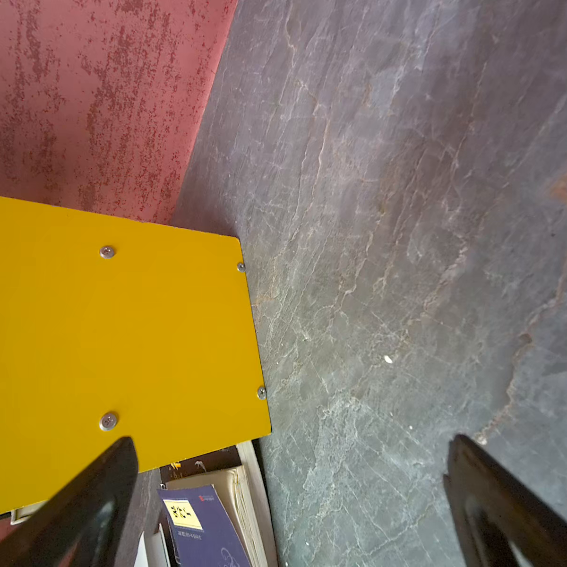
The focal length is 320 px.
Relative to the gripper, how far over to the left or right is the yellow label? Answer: left 0.114 metres
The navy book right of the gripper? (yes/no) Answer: no
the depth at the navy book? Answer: about 0.318 metres
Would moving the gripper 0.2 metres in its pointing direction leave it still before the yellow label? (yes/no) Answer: no
